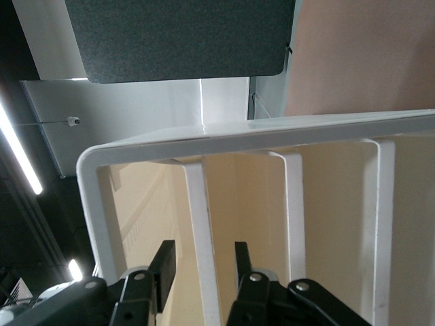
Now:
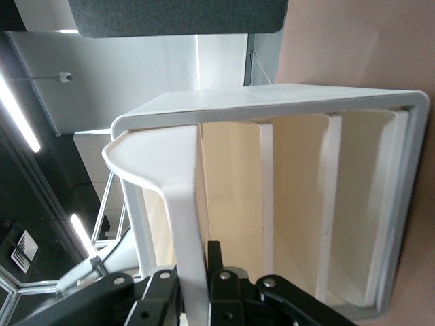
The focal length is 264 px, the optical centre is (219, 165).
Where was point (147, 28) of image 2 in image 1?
[152, 74]
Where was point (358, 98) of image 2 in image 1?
[418, 117]
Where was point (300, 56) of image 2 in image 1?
[312, 87]
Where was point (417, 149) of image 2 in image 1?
out of view
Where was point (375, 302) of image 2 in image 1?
out of view
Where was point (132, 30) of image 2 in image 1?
[139, 75]
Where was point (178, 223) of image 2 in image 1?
moved
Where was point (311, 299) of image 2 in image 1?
on the gripper
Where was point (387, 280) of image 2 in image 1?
out of view
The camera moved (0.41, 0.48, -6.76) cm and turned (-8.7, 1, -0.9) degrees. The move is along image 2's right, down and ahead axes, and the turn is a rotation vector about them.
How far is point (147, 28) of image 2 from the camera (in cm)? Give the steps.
Same point in image 1: (152, 74)
Lens distortion: small
With the camera's turn undone = (152, 74) rotated by (8.7, -1, 0.9) degrees = (144, 25)
Disparity in x = 144 - 147 = -3 px, too small to triangulate
Estimated depth ~ 247.1 cm
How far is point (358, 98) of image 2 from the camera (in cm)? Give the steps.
Same point in image 1: (418, 117)
Lens distortion: small
With the camera's turn undone = (418, 117) rotated by (8.7, -1, 0.9) degrees = (420, 78)
Disparity in x = 420 - 358 = 62 px
Pixels from centre = 420 - 219 = 201 px
Depth = (focal length * move right - pixels from centre * move ahead) / disparity = (264 * 0.41 - 201 * (-6.76)) / 62 = (108.24 - (-1358.76)) / 62 = 1467 / 62 = 23.7 cm
